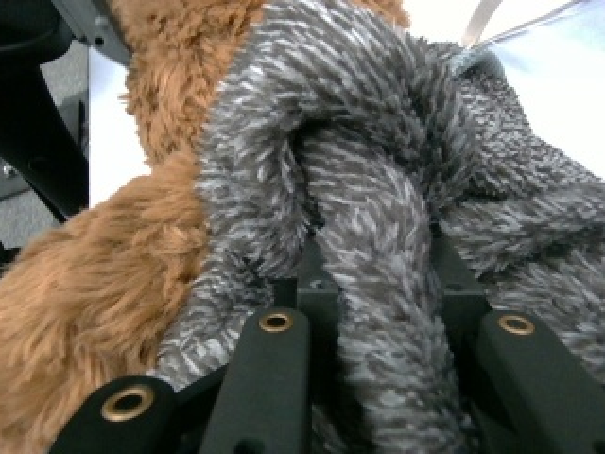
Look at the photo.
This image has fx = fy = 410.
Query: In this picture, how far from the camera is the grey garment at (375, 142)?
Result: about 8.5 centimeters
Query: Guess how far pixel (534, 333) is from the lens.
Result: about 6.5 centimeters
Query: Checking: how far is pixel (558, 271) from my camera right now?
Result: about 9.9 centimeters
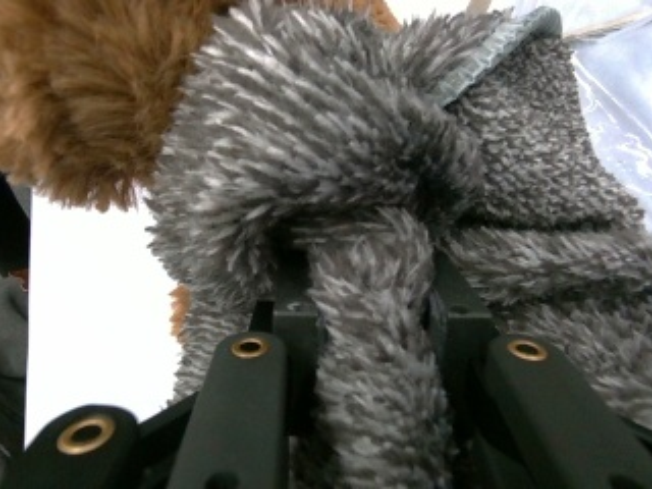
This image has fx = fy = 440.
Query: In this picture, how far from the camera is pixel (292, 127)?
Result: about 7.7 centimeters
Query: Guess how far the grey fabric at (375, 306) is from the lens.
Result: about 7.7 centimeters
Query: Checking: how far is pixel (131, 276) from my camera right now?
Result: about 24.2 centimeters
